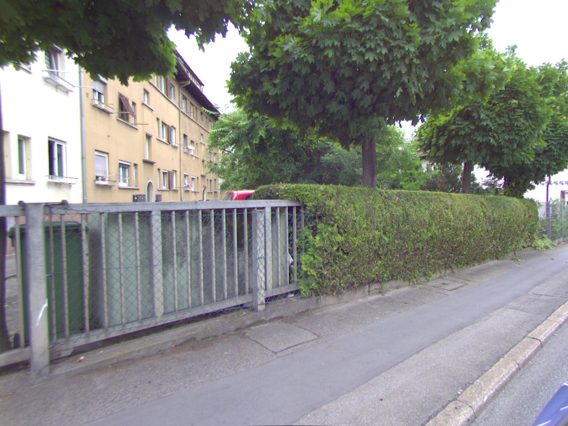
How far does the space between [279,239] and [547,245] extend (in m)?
12.2

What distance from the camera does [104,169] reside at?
14755mm

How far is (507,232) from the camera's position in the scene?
356 inches

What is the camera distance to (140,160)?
18547 millimetres

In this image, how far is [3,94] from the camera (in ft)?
8.69

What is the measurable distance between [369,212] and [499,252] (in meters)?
6.03

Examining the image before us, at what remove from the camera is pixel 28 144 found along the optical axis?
9.89 meters

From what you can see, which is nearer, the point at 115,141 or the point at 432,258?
the point at 432,258

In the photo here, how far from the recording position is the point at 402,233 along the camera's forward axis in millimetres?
5582

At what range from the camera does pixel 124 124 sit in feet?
54.4

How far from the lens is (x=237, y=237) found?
3.86 metres

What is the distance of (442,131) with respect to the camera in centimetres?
814

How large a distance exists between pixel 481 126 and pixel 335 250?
5.32m

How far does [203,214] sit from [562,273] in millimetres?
7984

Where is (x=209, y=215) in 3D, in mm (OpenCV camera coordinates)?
(-764, 23, 3677)

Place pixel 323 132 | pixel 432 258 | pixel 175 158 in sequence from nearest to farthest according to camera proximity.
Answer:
pixel 323 132 → pixel 432 258 → pixel 175 158

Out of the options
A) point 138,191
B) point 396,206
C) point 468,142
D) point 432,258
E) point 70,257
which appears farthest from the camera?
point 138,191

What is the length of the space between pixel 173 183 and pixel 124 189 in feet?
29.7

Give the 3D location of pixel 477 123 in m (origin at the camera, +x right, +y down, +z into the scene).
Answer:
(4.28, -1.91, 7.68)

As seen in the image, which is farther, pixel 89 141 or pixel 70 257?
pixel 89 141

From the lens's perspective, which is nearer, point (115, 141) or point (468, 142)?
point (468, 142)

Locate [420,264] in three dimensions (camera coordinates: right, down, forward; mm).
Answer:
(2438, 886, 6238)

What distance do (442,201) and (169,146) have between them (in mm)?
20605
